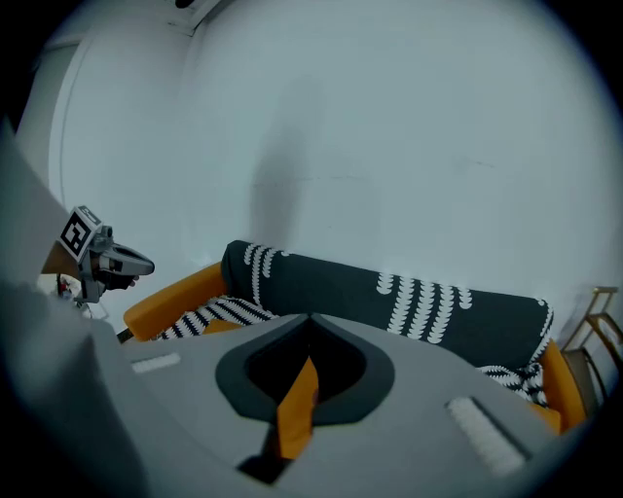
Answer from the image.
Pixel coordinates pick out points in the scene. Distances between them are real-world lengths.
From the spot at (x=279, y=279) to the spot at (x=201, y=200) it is 0.819 meters.
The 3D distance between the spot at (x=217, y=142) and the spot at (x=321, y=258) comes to 0.817 meters.
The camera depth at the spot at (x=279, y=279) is 0.577 meters.
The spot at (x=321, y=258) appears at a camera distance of 0.542 meters.
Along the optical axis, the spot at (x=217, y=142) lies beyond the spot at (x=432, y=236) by 0.276 meters.
